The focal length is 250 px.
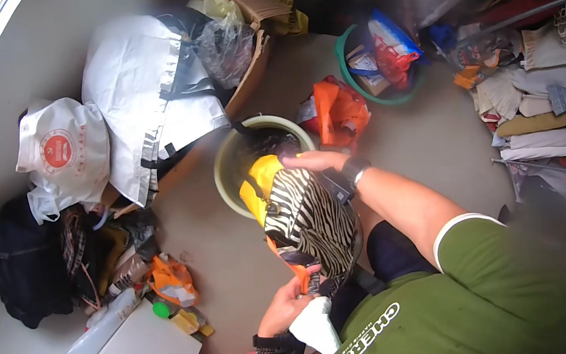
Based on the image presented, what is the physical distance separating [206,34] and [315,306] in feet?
2.219

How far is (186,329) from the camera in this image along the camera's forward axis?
3.448ft

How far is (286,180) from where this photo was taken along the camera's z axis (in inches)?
19.65

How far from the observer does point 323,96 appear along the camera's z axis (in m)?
0.855

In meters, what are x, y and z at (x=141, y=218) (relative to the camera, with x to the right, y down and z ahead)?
(-0.724, 0.217, 1.100)

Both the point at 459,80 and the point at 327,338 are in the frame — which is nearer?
the point at 327,338

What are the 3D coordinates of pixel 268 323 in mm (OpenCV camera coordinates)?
(-23, 242, 354)

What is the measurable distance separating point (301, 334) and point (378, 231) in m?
0.390

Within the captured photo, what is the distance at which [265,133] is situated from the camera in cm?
84.8

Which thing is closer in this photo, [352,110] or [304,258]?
[304,258]

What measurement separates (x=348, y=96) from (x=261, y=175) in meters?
0.571

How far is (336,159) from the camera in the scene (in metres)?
0.455

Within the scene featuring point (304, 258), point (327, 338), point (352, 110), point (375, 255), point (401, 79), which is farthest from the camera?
point (352, 110)

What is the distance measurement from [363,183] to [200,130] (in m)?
0.381

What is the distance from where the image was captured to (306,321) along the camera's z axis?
33.3 centimetres

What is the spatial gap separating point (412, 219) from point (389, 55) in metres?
0.749

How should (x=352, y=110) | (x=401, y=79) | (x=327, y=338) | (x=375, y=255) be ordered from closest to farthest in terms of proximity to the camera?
1. (x=327, y=338)
2. (x=375, y=255)
3. (x=401, y=79)
4. (x=352, y=110)

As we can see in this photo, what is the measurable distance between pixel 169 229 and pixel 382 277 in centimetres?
105.8

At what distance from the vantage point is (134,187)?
597 millimetres

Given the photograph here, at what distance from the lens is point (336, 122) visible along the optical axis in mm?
973

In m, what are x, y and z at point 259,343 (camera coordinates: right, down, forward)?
(-0.038, 0.282, 0.345)

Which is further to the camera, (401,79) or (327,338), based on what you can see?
(401,79)

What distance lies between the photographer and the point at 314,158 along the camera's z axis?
1.574 ft
